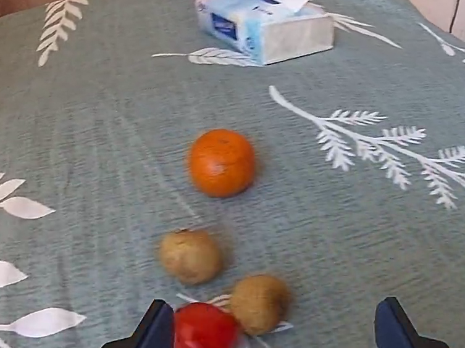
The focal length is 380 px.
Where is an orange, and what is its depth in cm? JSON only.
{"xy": [221, 161], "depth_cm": 20.5}
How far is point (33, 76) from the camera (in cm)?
31.1
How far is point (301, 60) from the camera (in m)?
0.345
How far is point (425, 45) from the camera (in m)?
0.415
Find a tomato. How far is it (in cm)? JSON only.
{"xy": [204, 333], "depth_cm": 14.5}
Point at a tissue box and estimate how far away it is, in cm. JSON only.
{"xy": [263, 22], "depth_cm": 30.6}
